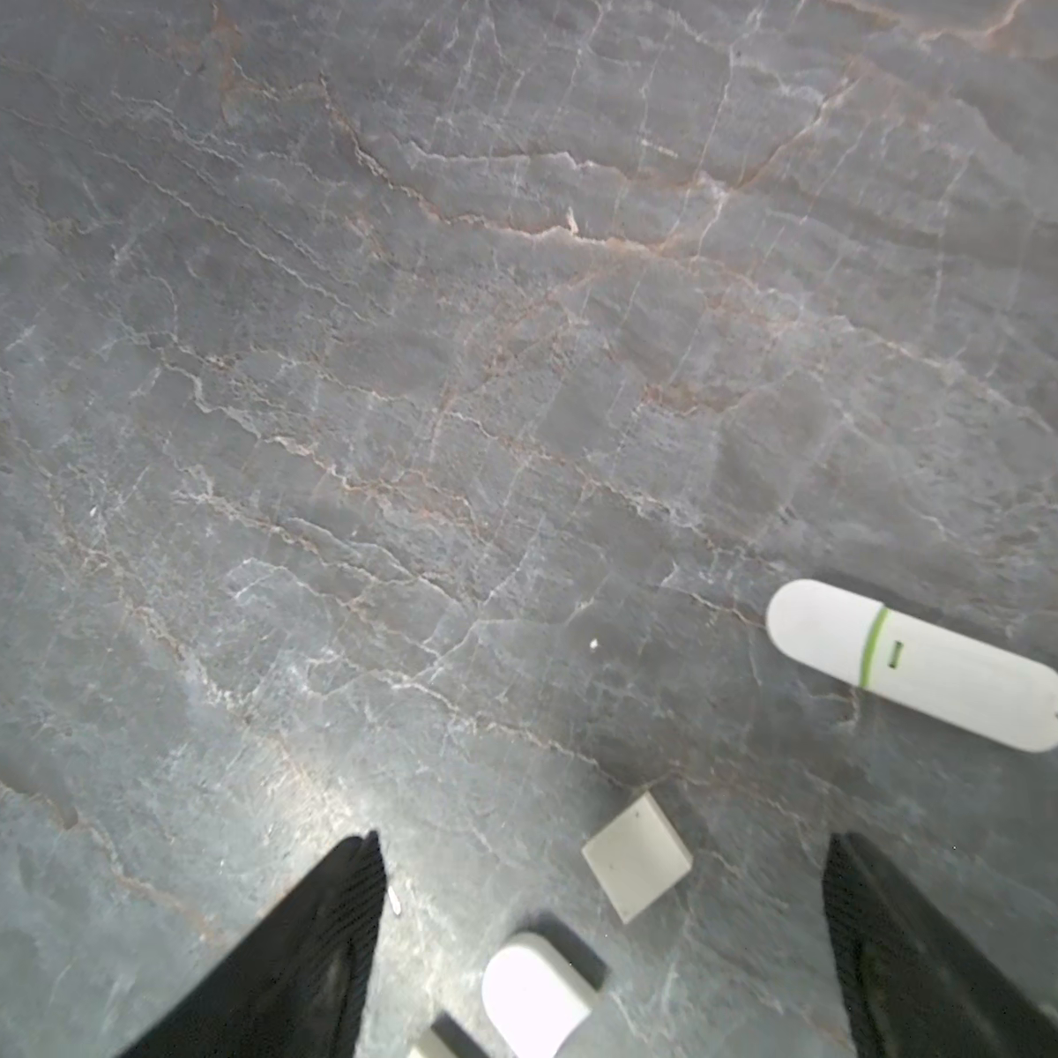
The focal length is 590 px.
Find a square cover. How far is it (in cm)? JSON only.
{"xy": [637, 857], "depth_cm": 12.3}
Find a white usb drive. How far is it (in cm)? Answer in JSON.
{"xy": [919, 663], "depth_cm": 12.1}
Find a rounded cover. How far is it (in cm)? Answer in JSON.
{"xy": [535, 998], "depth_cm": 12.1}
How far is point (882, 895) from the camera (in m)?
0.078
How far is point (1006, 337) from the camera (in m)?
0.138
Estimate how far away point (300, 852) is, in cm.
14.4
